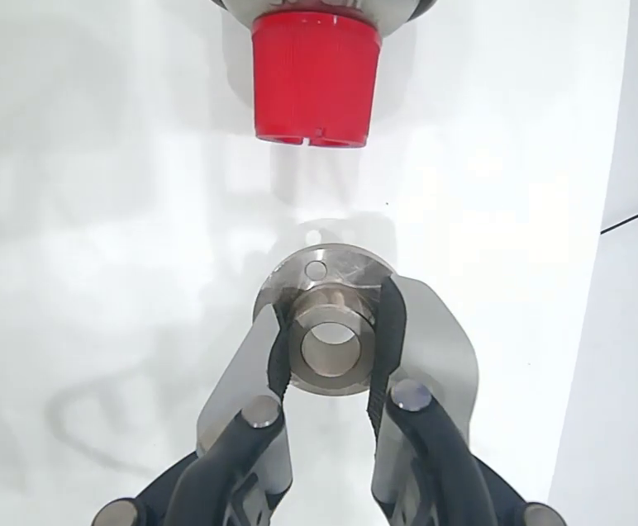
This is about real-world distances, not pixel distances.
how far pixel (330, 19) from pixel (317, 514)

approximately 8.2 inches

Need depth of pixel (317, 514) from the camera.

approximately 7.6 inches

Let me know whether pixel (636, 277) is farther from the camera than 57 inches. (yes/no)

no

What's the 3D distance pixel (75, 520) to pixel (636, 277)?

approximately 39.5 inches

I want to know how far pixel (75, 520) is from the camera.

approximately 7.6 inches

what's the gap in depth from pixel (360, 73) to pixel (51, 503)

approximately 3.8 inches

Taking depth into account, what's the distance between pixel (360, 73) and pixel (51, 503)?

approximately 9.1 inches

